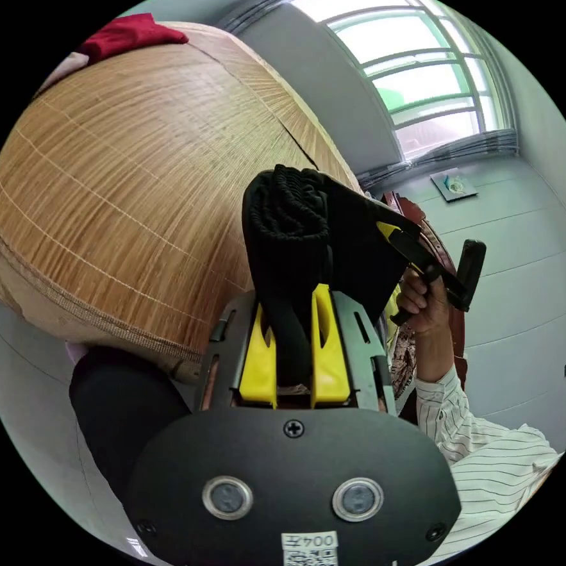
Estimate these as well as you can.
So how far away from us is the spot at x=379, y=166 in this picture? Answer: 2.239 m.
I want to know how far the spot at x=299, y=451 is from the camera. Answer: 0.038 m.
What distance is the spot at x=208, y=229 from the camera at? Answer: 0.287 m.
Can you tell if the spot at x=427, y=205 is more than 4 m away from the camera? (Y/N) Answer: N.
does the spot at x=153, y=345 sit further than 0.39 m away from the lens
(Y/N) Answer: N.
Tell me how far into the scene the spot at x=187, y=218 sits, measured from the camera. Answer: 0.258 m.
